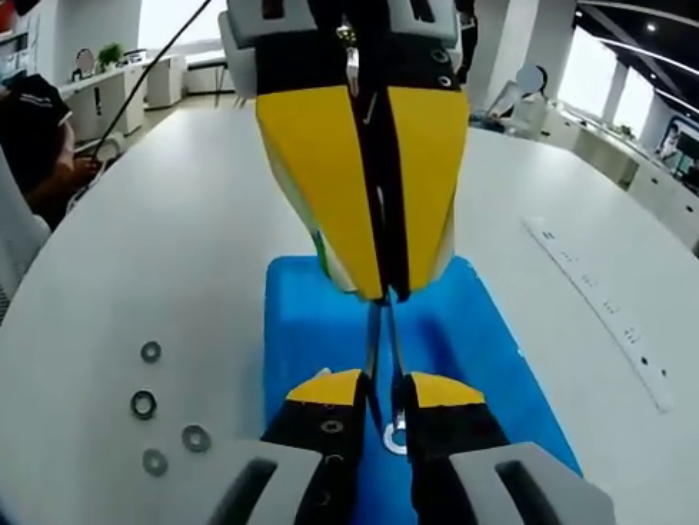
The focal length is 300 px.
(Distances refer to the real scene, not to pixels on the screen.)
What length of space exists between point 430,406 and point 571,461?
8.4 centimetres

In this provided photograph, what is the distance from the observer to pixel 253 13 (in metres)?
0.060

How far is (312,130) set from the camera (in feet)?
0.191

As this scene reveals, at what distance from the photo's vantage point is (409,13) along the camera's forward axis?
6.7 cm

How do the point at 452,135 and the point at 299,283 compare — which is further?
the point at 299,283

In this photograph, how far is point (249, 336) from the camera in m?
0.185

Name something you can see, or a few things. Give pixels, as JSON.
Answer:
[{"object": "small ring", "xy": [399, 434]}, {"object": "tweezers", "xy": [378, 338]}]

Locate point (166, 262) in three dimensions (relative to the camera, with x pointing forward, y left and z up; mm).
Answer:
(222, 155, -3)

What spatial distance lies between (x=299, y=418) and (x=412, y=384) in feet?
0.130

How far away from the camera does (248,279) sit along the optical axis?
0.730 ft

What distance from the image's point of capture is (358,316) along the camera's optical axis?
7.74 inches

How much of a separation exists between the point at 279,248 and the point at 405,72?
206 millimetres

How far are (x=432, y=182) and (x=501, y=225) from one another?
31.1 cm

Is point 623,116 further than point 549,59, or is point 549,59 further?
point 623,116

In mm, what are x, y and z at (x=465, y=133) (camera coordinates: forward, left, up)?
(63, -27, 30)

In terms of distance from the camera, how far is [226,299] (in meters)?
0.205

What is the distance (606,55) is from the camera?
2768 mm

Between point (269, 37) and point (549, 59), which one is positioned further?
point (549, 59)
